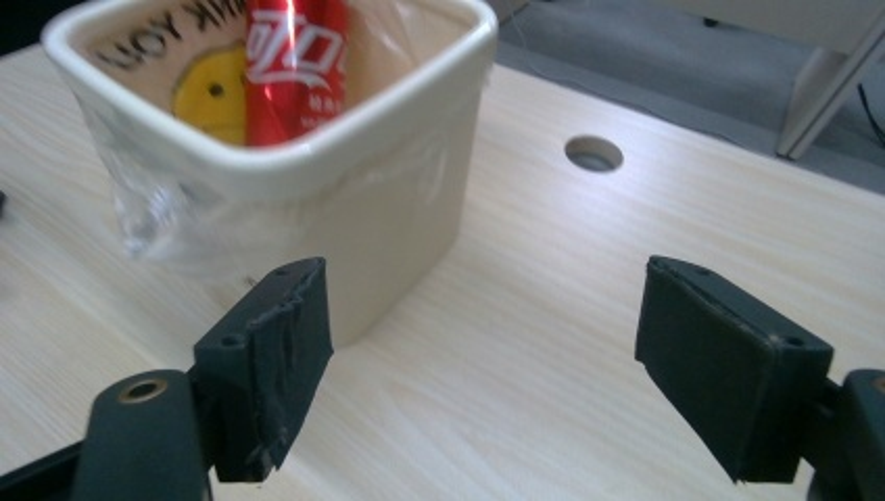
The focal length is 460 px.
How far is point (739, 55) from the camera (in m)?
1.842
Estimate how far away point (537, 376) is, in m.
0.260
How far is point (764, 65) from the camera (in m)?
1.801
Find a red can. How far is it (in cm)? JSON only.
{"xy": [297, 28], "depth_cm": 23.7}
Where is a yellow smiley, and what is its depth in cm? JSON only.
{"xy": [209, 92], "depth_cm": 27.0}
